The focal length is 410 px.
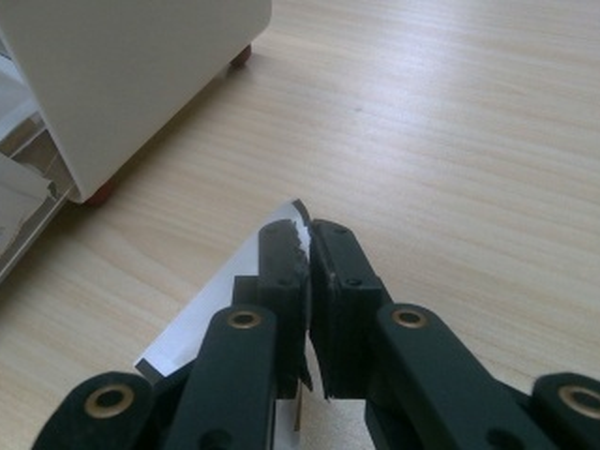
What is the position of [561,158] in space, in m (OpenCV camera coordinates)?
(0.119, -0.031, 0.197)

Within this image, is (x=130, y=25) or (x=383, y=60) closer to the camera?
(x=130, y=25)

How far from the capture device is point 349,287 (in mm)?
75

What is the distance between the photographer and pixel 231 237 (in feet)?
0.52

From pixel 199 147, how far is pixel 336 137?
0.07 m

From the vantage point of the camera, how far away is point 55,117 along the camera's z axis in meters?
0.12

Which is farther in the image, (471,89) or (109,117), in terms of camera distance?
(471,89)

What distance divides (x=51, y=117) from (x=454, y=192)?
0.508ft

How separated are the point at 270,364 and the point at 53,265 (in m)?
0.12

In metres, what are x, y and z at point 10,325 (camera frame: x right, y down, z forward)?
(-0.098, 0.034, 0.129)

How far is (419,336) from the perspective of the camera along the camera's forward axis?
0.220 ft

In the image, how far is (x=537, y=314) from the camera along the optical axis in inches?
5.73

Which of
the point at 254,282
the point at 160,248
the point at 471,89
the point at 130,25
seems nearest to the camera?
the point at 254,282

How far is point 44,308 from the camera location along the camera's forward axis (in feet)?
0.44

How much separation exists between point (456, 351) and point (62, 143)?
0.401 feet

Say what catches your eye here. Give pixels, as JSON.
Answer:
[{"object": "thin white packet", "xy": [210, 310]}]

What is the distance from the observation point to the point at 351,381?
7.9 cm

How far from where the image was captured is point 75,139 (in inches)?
4.96
